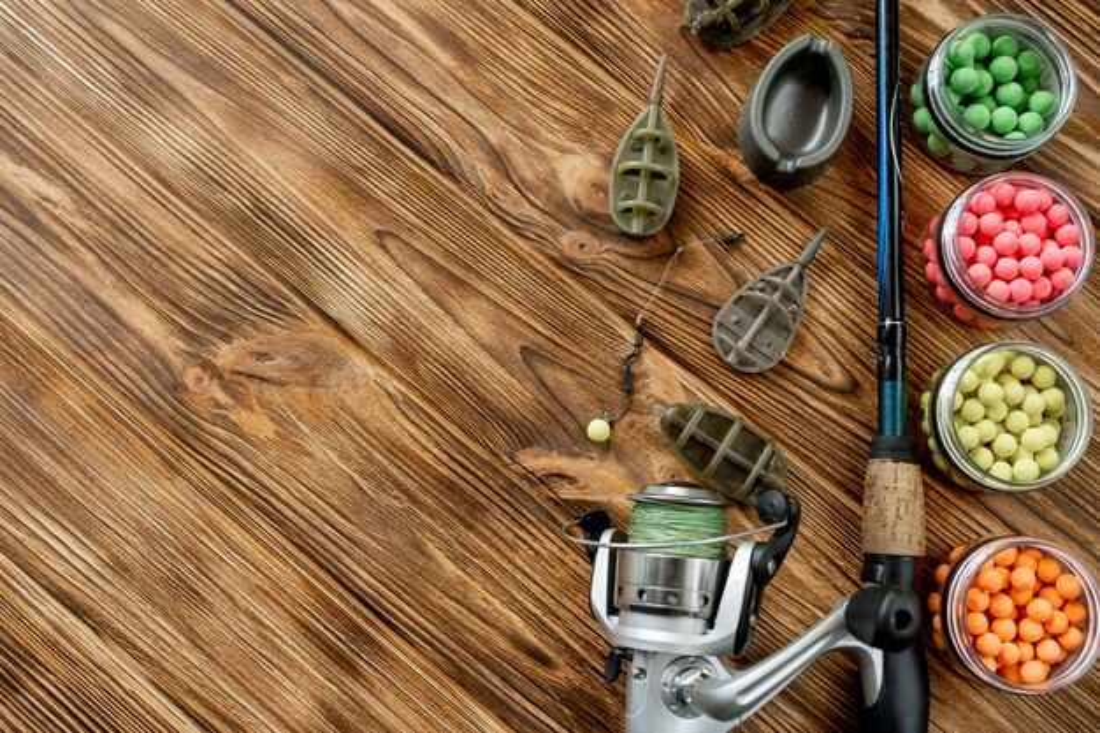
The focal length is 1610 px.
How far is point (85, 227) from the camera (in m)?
0.67
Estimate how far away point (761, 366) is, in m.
0.65
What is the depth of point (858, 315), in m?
0.66
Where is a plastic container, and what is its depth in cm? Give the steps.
Position in the image: (965, 457)
Endpoints: (921, 429), (1092, 408)
Size in the image = √((1092 - 921)² + (429 - 408)²) = 172 px
True size ≈ 6.6 cm
Distance from the camera = focal length · true size / size in the image = 1610 · 6.6 / 172 = 61.8 cm
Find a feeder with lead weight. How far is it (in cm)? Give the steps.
Position in the image: (645, 169)
Endpoints: (636, 236), (661, 57)
Size in the image = √((661 - 636)² + (236 - 57)²) = 181 px
True size ≈ 7.3 cm
Distance from the camera = focal length · true size / size in the image = 1610 · 7.3 / 181 = 64.9 cm
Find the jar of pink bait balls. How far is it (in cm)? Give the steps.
Position in the image: (1009, 250)
Endpoints: (928, 282), (1088, 217)
Size in the image = √((1088 - 928)² + (282 - 217)²) = 173 px
True size ≈ 6.7 cm
Distance from the camera = focal length · true size / size in the image = 1610 · 6.7 / 173 = 62.4 cm
